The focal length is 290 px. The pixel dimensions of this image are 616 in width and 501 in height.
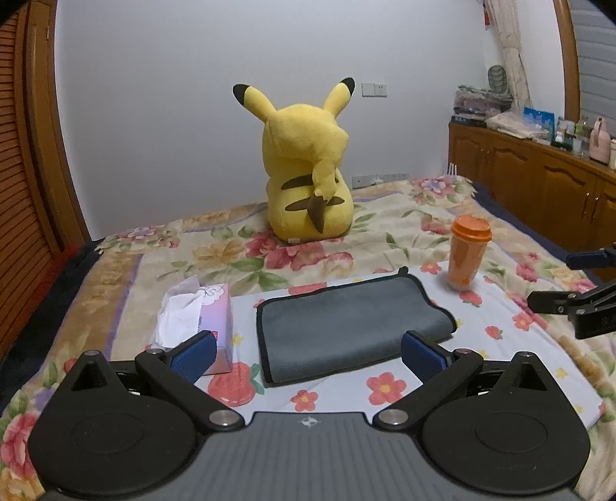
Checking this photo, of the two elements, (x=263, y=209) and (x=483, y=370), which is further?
(x=263, y=209)

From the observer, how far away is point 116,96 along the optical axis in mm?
1137

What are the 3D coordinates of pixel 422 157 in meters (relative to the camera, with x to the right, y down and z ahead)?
(0.777, -0.755, 1.785)

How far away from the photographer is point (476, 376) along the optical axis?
82mm

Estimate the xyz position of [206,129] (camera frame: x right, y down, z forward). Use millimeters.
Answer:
(-585, -771, 1405)

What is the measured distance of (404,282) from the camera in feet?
1.721

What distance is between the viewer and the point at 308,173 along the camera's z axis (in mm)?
683

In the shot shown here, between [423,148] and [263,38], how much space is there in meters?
1.257

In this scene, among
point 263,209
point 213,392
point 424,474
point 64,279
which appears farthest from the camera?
point 263,209

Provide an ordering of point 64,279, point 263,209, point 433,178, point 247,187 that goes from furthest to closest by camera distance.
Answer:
point 247,187
point 433,178
point 263,209
point 64,279

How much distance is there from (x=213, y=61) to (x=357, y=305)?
1.523 metres

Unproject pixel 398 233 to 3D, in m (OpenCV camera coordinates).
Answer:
(0.238, -0.090, 0.756)

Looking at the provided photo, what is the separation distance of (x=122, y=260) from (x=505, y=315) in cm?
92.2

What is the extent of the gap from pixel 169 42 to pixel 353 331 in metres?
1.709

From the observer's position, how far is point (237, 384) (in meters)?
0.366

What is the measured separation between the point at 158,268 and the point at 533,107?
6.981 ft

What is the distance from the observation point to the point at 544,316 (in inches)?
16.61

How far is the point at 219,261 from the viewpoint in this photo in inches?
27.82

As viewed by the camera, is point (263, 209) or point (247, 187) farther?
point (247, 187)

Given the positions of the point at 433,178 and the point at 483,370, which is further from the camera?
the point at 433,178

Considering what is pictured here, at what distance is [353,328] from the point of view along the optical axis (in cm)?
42.8

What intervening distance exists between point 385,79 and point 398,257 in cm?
141.6

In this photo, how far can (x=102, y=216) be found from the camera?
4.821ft
